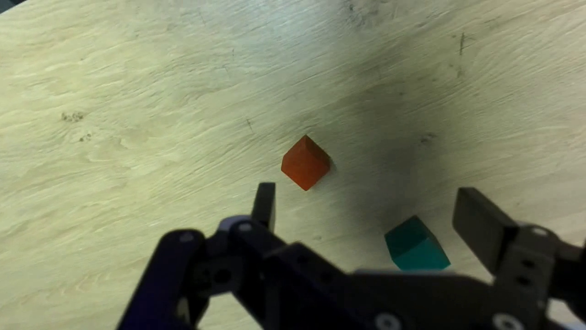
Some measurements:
Suppose the orange block at (306,158) was accidentally set down in the green block at (418,255)'s spot. To return it, should it go right or left in this view?
left
In a horizontally flipped copy of this photo, which side of the orange block at (306,158) would the green block at (418,255) be on: right or left?
left
Using the usual image convention with the origin at the top-left corner, which has a smaller row index: the green block at (418,255) or the orange block at (306,158)?
the orange block
